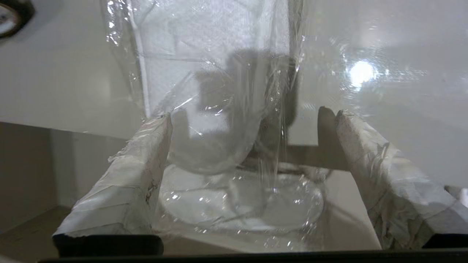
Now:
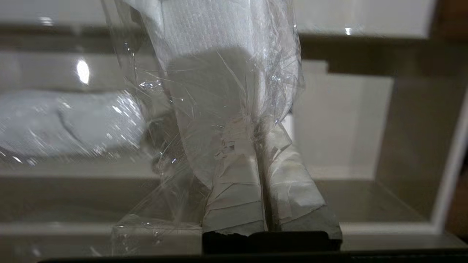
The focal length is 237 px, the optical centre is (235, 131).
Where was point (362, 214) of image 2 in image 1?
out of view
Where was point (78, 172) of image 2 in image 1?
[226, 243]
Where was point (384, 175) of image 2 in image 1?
out of view
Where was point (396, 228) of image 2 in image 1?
out of view
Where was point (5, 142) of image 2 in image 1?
[172, 209]
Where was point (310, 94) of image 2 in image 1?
out of view
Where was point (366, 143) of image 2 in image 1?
out of view
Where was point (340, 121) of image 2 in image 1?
out of view
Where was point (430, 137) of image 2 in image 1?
out of view
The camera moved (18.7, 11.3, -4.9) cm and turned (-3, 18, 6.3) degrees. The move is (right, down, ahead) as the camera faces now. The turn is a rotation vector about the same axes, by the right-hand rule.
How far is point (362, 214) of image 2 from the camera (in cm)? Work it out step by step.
Match in image 1: out of view, so can't triangulate
Estimated depth ≈ 38.4 cm
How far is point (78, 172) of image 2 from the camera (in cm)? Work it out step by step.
Match in image 1: (226, 243)
Lens distortion: small
Without the rotation = (226, 243) rotated by (3, -18, -6.3) degrees = (162, 238)
Shift in x = 162 − 78 = 84 px
Pixels from centre = 162 − 235 = -73 px
Depth = (focal length × move right − pixels from centre × move ahead) / shift = (237 × 18.7 − (-73) × (-4.9)) / 84 = (4431.9 − 357.7) / 84 = 4074.2 / 84 = 48.5 cm
